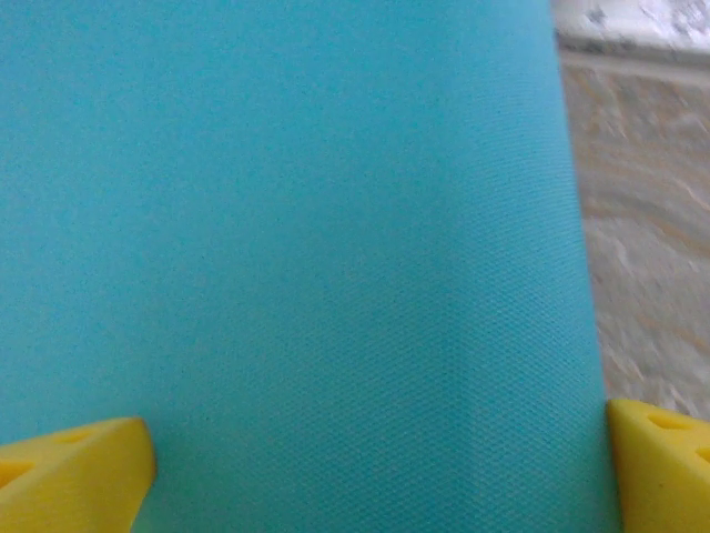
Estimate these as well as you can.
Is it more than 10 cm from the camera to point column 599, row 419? No.
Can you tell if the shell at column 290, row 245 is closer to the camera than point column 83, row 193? Yes.
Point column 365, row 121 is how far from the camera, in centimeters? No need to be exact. About 11 cm.
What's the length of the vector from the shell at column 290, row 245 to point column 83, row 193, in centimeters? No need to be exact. About 7 cm.
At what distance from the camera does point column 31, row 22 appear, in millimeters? About 143 mm.
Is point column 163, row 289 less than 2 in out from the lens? No.
